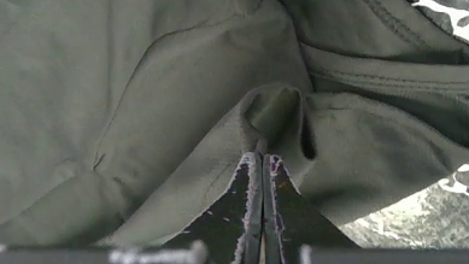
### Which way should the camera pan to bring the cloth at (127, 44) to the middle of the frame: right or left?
left

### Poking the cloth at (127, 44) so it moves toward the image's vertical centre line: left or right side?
left

